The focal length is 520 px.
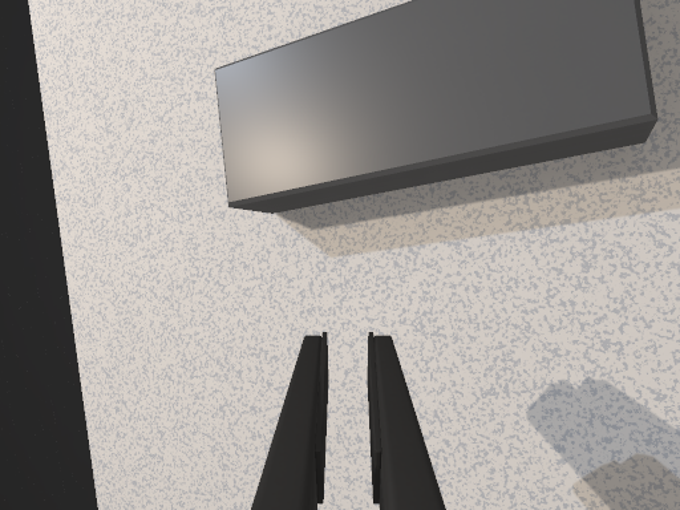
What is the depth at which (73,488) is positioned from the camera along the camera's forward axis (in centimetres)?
131.3

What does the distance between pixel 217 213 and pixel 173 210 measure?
0.072 ft

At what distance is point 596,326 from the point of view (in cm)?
14.4

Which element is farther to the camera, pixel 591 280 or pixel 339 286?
pixel 339 286

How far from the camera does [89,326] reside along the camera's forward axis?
22.9cm

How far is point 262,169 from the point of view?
0.516 feet

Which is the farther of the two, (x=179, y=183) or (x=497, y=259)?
(x=179, y=183)

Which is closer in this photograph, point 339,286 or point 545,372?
point 545,372

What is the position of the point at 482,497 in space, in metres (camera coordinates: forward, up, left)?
(0.157, -0.073, -0.043)

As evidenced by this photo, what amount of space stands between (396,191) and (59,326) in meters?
1.399

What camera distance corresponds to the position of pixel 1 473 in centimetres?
143.4

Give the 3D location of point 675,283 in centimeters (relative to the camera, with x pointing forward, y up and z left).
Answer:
(13.7, -0.7, -8.8)

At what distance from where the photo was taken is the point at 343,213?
0.177m

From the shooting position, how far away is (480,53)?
130 millimetres

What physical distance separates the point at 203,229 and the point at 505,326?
4.59 inches

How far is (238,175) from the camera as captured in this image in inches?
6.34

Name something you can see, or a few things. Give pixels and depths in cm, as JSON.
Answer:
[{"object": "block", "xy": [432, 98], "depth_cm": 13.5}]

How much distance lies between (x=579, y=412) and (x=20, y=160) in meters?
1.594
